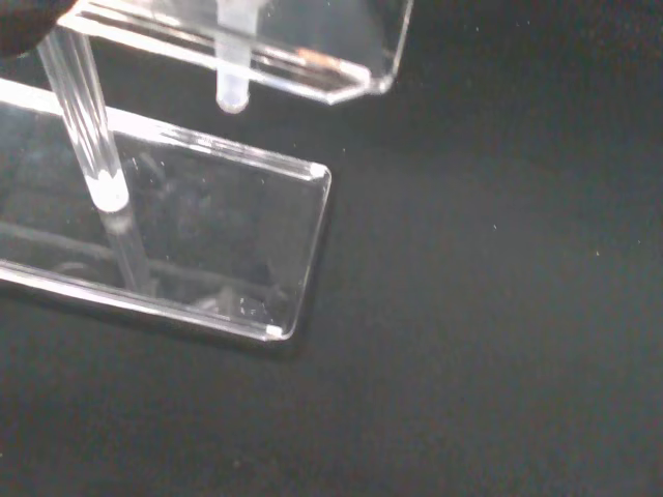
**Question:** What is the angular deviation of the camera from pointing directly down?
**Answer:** Approx. 26°

